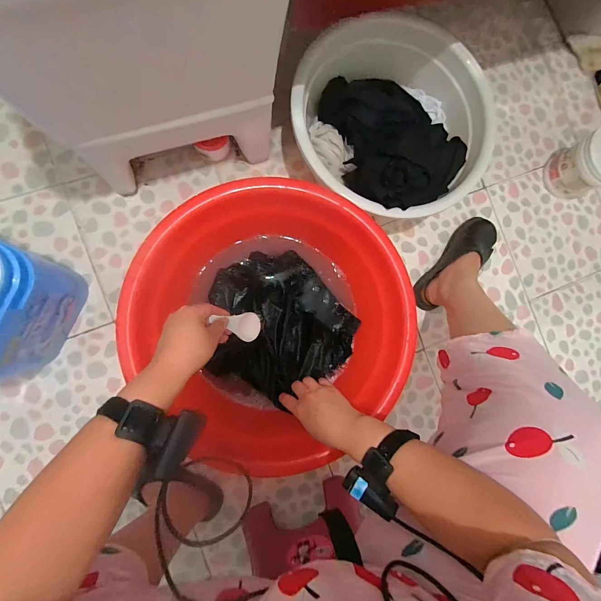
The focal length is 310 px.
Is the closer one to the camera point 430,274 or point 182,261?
point 182,261

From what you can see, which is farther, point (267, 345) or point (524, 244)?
point (524, 244)

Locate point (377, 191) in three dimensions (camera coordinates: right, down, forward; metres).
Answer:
(0.138, -0.195, 0.547)

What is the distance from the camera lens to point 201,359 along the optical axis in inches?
14.77

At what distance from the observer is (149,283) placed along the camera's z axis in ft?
1.610

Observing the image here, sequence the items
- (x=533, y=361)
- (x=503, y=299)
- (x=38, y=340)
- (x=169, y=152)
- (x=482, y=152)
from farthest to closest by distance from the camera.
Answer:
1. (x=503, y=299)
2. (x=169, y=152)
3. (x=482, y=152)
4. (x=38, y=340)
5. (x=533, y=361)

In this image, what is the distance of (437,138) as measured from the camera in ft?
1.755

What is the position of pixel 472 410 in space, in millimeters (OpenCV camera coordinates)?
(244, 155, 435)

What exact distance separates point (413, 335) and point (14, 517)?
0.532m

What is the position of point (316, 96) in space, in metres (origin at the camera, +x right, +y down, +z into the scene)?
(0.033, -0.426, 0.635)

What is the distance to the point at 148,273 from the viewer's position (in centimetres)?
48.7

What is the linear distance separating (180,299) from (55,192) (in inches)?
14.40

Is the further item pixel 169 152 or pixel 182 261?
pixel 169 152

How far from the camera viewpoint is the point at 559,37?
79.1cm

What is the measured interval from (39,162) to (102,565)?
71.2 cm

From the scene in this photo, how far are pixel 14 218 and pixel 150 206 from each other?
0.271 metres

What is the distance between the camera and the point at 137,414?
30.6 cm

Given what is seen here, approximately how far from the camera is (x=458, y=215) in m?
0.746

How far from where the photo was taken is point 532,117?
0.787 meters

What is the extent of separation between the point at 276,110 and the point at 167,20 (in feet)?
1.283

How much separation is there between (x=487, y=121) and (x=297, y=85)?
1.207 feet

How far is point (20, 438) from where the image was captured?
605mm

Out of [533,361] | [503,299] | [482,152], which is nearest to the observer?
[533,361]
